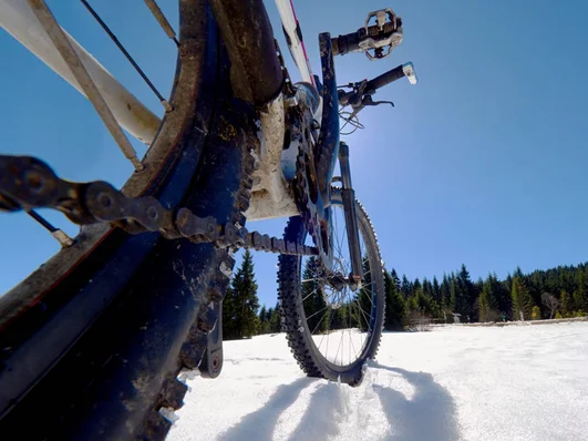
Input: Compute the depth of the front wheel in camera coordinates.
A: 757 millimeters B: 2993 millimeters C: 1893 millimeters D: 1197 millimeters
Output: D: 1197 millimeters
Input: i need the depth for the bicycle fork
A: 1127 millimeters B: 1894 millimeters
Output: A: 1127 millimeters
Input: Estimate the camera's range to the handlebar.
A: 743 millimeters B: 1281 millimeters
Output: B: 1281 millimeters
